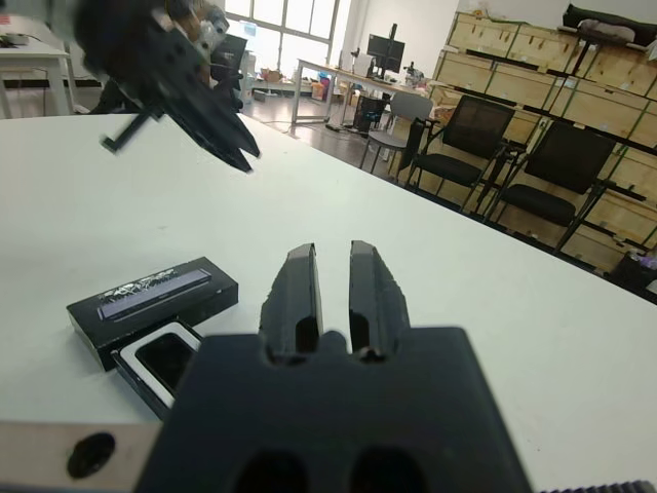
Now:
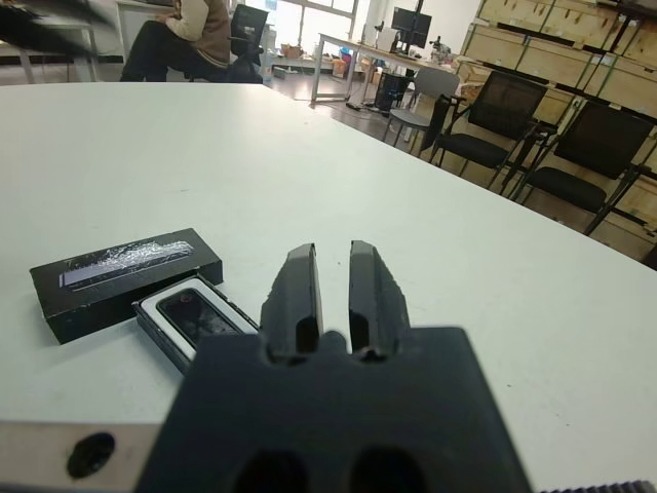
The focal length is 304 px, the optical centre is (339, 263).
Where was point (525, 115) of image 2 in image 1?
[495, 135]
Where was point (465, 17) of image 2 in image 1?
[436, 44]
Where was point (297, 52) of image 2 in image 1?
[276, 76]
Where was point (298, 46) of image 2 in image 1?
[277, 70]
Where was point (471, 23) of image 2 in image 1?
[442, 49]
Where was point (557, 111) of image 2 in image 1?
[526, 131]
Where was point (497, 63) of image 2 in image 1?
[467, 87]
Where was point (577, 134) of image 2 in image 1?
[545, 152]
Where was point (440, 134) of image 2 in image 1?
[417, 154]
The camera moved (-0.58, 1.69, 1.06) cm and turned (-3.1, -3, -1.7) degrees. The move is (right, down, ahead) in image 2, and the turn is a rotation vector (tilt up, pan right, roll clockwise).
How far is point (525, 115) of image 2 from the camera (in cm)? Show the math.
Same point in image 1: (495, 135)
Lens distortion: small
With the camera's turn undone = (495, 135) rotated by (3.1, 3, 1.7) degrees = (524, 116)
Shift in x = 524 - 525 = -1 px, too small to triangulate
Depth ≈ 272.8 cm
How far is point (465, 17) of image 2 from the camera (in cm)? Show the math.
Same point in image 1: (436, 44)
Lens distortion: small
With the camera's turn undone = (436, 44) rotated by (3.1, 3, 1.7) degrees = (466, 17)
Shift in x = 466 - 465 = 1 px, too small to triangulate
Depth ≈ 363.6 cm
